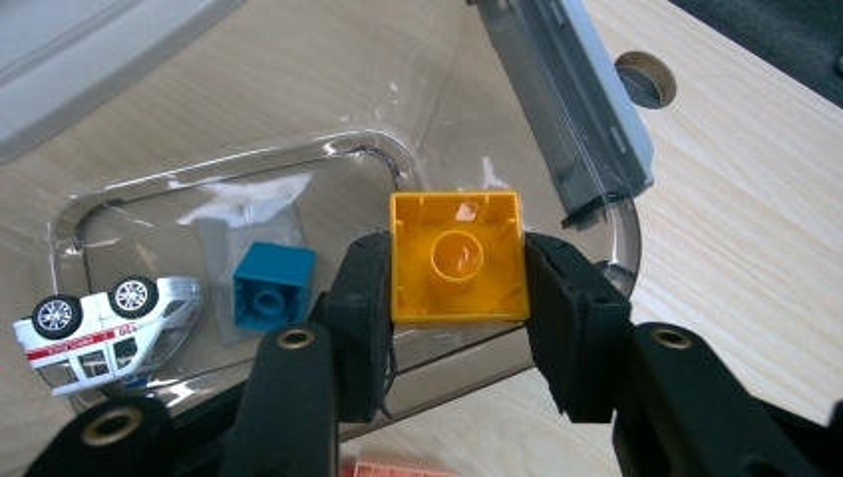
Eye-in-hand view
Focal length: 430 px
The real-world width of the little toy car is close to four centimetres.
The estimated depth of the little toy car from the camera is seventeen centimetres.
